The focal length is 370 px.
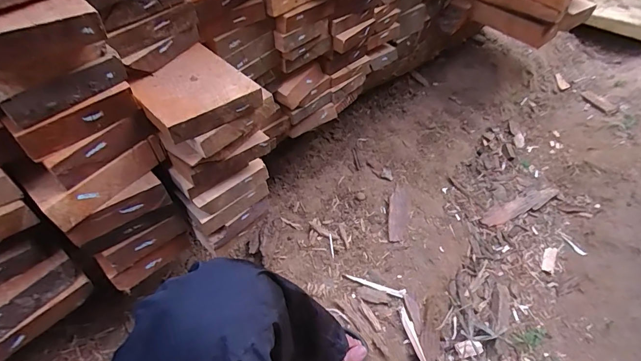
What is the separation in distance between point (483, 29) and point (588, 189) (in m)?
0.69

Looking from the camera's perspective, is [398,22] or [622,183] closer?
[398,22]

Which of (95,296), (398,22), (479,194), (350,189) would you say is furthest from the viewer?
(479,194)

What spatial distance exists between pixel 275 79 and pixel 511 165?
85.0cm

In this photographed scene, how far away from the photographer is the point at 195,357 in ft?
0.96

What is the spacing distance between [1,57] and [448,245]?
2.940ft

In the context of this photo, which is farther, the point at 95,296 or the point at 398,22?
the point at 398,22

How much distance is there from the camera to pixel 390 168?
1.07 metres

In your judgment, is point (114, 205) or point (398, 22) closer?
point (114, 205)

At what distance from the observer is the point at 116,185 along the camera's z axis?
0.47 m

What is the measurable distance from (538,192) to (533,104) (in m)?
0.39

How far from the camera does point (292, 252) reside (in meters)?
0.86

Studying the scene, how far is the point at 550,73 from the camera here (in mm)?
1404

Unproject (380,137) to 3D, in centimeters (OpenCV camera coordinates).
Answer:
(18.1, -12.9, 111.8)

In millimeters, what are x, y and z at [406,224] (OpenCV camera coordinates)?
(221, 111, 952)

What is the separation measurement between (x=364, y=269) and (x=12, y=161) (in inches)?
26.33

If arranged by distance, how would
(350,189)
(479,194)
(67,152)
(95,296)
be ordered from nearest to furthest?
(67,152), (95,296), (350,189), (479,194)

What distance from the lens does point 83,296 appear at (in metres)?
0.55

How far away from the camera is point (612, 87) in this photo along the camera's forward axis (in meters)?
1.38

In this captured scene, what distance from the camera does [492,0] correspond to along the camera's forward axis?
110.4 centimetres

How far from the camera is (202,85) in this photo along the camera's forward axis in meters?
0.47

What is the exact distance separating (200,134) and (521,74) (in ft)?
4.21

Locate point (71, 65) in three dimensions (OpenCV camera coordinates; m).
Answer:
(-0.241, -0.111, 0.367)
